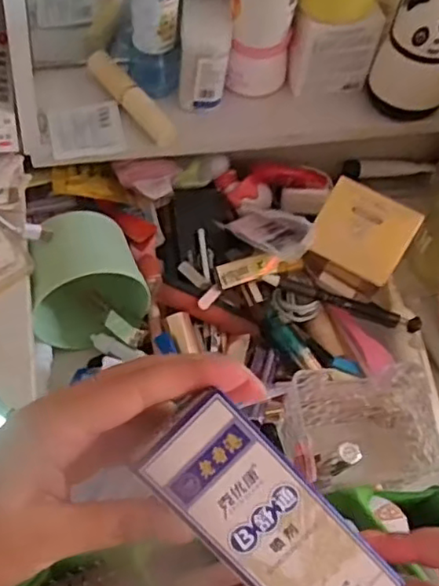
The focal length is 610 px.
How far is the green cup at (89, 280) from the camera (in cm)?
55.6
